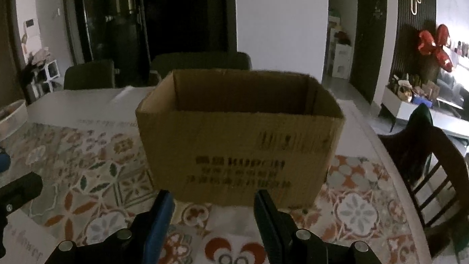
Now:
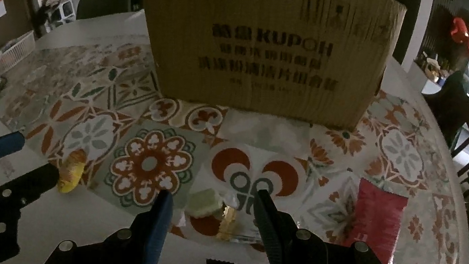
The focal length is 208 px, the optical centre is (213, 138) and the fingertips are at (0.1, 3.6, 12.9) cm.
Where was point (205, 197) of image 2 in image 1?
out of view
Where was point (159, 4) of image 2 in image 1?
[152, 138]
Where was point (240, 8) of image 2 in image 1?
[214, 145]
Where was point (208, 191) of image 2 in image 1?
out of view
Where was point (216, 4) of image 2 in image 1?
[196, 143]
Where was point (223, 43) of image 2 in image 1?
[204, 167]
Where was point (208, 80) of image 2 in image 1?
[195, 188]
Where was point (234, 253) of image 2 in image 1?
out of view
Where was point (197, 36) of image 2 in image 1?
[185, 163]
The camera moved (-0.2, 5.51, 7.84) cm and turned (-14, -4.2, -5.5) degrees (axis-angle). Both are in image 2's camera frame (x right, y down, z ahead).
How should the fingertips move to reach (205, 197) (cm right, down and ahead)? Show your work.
Same point in image 1: out of view, so can't triangulate
Depth by eye ≈ 14.8 cm
Right of the camera = (x - centre x) * depth / focal length = (205 - 213) * 14.8 / 208 = -0.6 cm
Down from the camera = (y - centre y) * depth / focal length = (197 - 138) * 14.8 / 208 = 4.2 cm
Offset = (right, down, depth) - fingertips = (-0.6, 4.2, 14.8) - (0.1, 3.6, 12.9) = (-0.7, 0.6, 1.9) cm
Would the fingertips close on that exact spot? no
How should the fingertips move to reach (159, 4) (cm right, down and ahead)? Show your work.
Same point in image 1: (152, 138)
Lens distortion: too large to triangulate
Depth by eye ≈ 14.7 cm
Right of the camera ≈ -4.7 cm
Down from the camera ≈ -11.5 cm
Offset = (right, down, depth) - fingertips = (-4.7, -11.5, 14.7) - (0.1, 3.6, 12.9) = (-4.8, -15.1, 1.8) cm
Would the fingertips close on that exact spot? no
